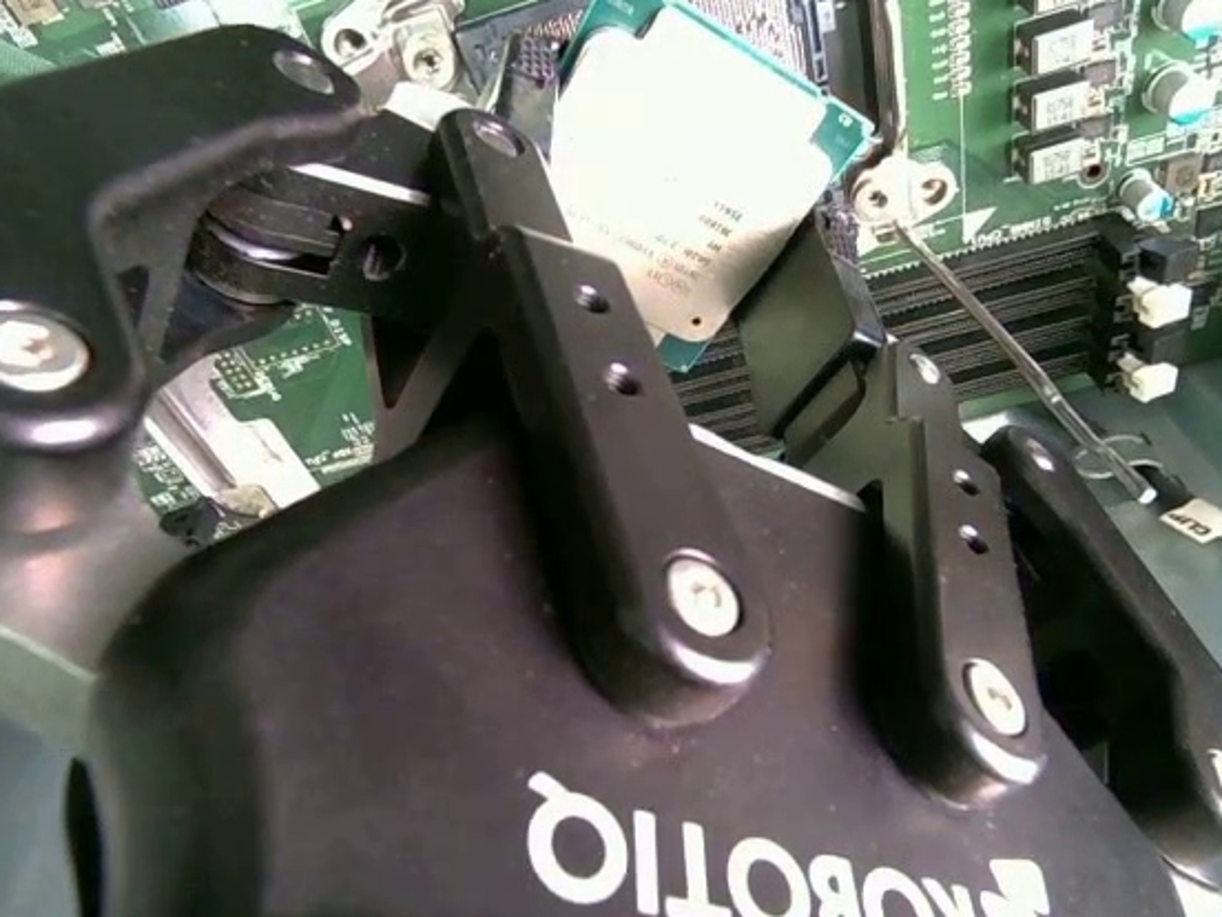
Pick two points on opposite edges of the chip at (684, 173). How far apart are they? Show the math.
Physical span ≈ 4.7 cm
Endpoints: (560, 72), (778, 251)
Span in pixels = √((778 − 560)² + (251 − 72)²) = 282 px
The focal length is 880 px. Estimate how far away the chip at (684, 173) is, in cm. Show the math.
Distance = focal length × physical span ÷ span in pixels = 880 × 4.7 ÷ 282 = 14.7 cm
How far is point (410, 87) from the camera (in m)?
0.14
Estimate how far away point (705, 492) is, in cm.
7.9
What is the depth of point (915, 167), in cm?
16.7
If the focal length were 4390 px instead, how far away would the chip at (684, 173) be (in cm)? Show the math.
Distance = focal length × physical span ÷ span in pixels = 4390 × 4.7 ÷ 282 = 73.2 cm
